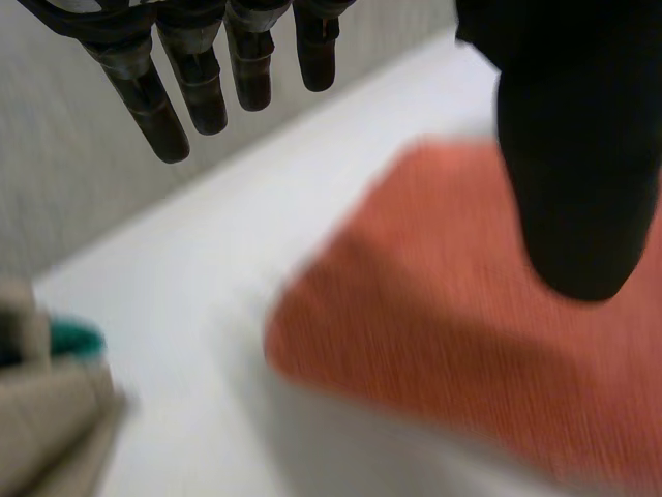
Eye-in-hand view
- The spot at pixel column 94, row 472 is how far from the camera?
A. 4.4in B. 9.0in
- B
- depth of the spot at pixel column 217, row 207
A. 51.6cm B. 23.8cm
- A
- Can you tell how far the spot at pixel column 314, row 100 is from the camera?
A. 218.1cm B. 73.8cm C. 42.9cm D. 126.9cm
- B
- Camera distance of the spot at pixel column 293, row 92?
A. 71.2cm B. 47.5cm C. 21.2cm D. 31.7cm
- A
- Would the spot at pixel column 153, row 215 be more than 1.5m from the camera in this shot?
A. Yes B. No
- B
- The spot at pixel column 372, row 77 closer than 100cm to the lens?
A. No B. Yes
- B
